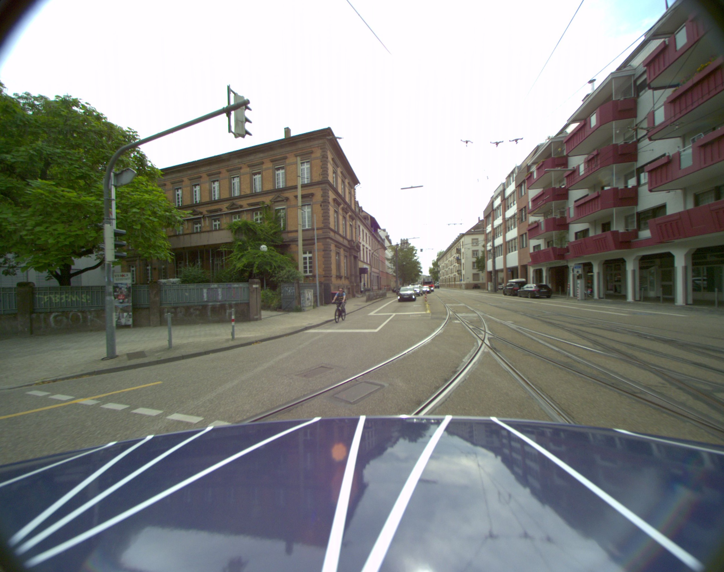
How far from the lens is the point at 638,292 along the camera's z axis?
1654cm

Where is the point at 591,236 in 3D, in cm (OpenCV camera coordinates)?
(1835, -419, 2045)

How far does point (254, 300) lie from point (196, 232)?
74.8 ft

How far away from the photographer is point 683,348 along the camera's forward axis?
6.16 meters

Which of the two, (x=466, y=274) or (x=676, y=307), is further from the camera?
(x=466, y=274)

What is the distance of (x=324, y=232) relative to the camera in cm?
2288

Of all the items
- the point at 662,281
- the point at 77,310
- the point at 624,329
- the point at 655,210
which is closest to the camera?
the point at 624,329

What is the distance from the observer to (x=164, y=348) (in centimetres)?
748

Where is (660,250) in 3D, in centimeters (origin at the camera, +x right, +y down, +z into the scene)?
(1723, -221, 1474)

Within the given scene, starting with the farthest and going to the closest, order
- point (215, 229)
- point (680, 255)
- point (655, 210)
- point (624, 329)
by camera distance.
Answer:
point (215, 229) > point (655, 210) > point (680, 255) > point (624, 329)

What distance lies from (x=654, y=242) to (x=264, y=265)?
2378 centimetres

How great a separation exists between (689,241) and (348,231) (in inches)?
984

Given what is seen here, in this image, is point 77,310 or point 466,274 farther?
point 466,274

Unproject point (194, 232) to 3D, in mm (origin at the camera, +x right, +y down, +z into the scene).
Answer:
(-18792, -6293, 28269)

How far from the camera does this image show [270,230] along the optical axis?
24299mm

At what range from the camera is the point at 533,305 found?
62.7 feet

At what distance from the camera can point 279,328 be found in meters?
10.9

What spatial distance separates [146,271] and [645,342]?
36617mm

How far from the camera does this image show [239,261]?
63.4 ft

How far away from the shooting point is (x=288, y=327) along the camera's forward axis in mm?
11054

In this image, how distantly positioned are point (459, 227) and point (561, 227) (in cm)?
1422

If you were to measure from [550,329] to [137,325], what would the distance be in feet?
51.7
